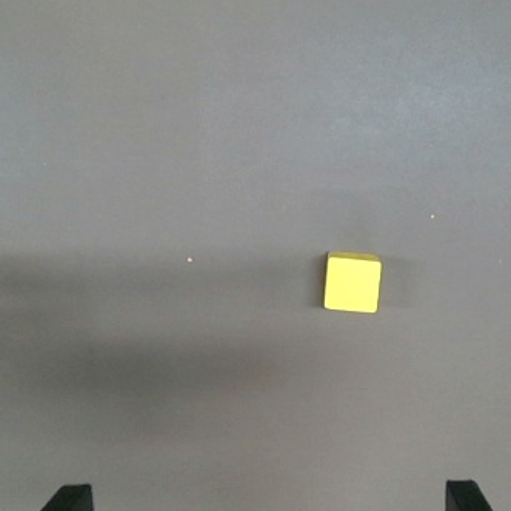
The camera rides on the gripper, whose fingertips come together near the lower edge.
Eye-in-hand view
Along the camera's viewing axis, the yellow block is 56.2 cm out.
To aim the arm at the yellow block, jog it 5.5 cm to the right and 0.2 cm up.
